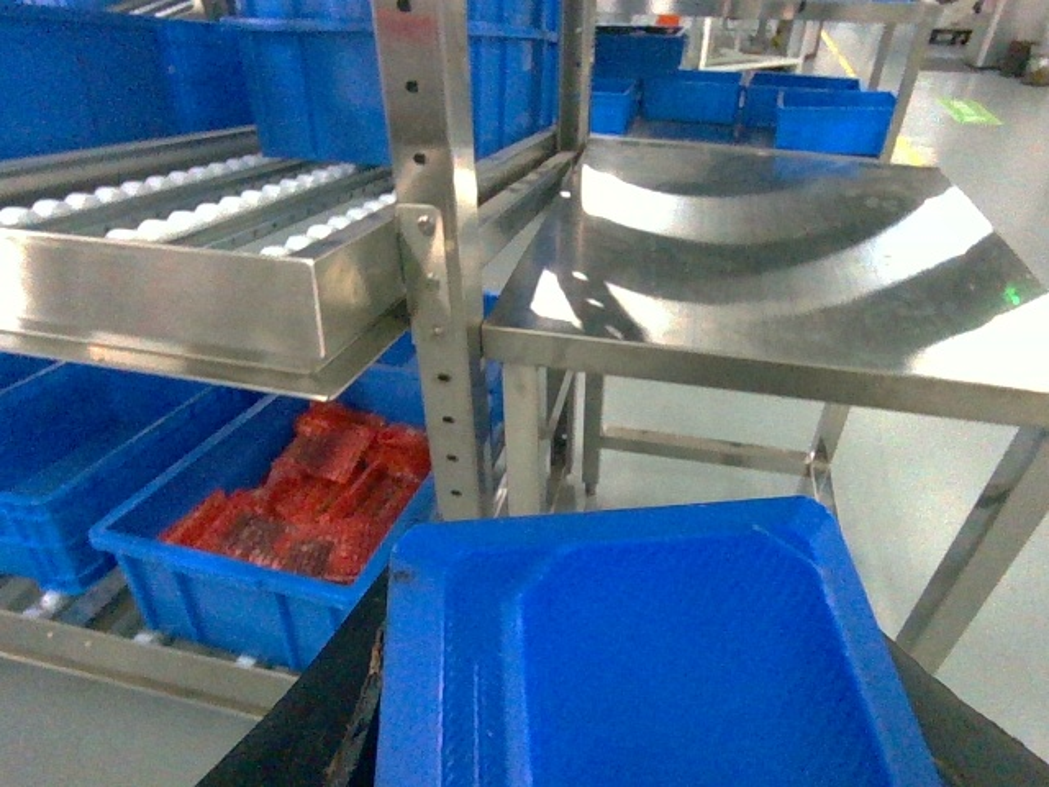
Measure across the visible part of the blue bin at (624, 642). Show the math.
Actual span ≈ 4.8 cm
Opposite edges: (385, 642), (884, 642)
Apparent span = 884 − 385 = 499 px
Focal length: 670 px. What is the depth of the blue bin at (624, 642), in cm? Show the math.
Distance = focal length × actual span ÷ apparent span = 670 × 4.8 ÷ 499 = 6.4 cm
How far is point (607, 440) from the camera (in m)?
1.44
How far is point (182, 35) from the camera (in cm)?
92.4
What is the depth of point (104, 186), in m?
0.78
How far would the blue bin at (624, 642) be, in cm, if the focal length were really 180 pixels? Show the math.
Distance = focal length × actual span ÷ apparent span = 180 × 4.8 ÷ 499 = 1.7 cm
